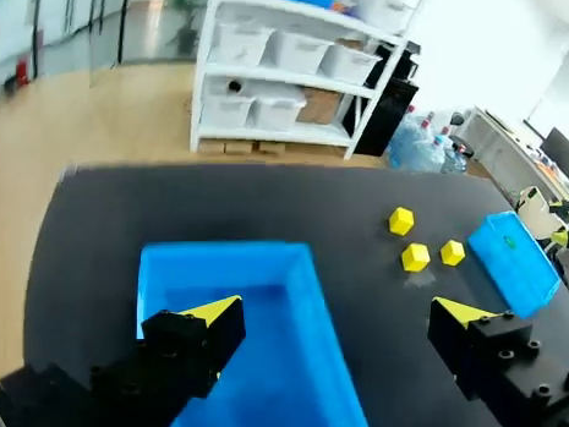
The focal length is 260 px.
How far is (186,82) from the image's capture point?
2.16 m

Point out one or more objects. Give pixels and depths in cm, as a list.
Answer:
- yellow cubes (416, 258): 34.2 cm
- bin (228, 257): 24.9 cm

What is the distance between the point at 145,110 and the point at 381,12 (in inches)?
70.53

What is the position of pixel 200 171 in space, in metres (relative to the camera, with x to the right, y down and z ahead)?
(-0.142, -0.067, 0.409)

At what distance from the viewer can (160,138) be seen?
5.103 feet

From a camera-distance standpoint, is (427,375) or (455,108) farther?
(455,108)

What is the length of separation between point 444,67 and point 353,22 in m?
1.42

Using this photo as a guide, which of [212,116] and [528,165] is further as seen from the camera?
[528,165]

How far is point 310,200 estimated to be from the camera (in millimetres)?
420

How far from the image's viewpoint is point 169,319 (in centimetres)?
8.1

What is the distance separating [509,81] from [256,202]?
3.41 meters

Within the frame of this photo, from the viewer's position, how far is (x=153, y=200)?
35.2 centimetres

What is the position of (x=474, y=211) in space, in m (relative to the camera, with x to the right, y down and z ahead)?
(0.481, -0.004, 0.531)

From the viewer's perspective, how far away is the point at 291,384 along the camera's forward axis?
0.751 ft

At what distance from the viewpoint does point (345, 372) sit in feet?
0.61

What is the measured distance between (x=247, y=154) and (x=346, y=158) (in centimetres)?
75.0

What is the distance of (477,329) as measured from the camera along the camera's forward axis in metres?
0.06

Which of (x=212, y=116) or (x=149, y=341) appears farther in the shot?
(x=212, y=116)
